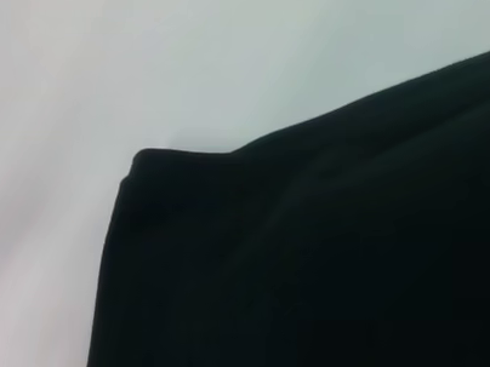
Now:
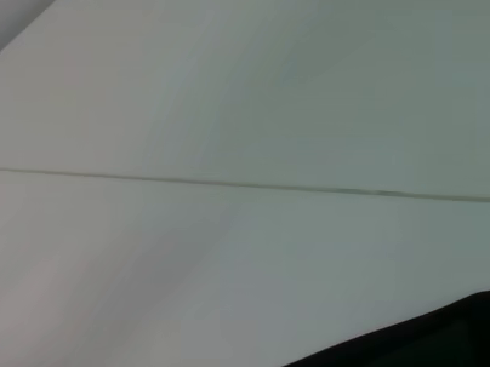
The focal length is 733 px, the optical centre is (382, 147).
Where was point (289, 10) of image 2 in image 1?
out of view
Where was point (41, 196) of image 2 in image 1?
out of view
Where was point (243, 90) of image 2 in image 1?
out of view
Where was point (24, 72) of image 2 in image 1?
out of view
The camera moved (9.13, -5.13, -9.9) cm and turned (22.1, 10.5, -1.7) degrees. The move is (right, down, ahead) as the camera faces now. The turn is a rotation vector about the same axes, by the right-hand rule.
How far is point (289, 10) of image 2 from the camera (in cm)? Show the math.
In image 1: out of view, so can't triangulate
Depth ≈ 67.5 cm
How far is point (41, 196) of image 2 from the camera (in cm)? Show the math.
In image 1: out of view, so can't triangulate
Depth ≈ 58.1 cm
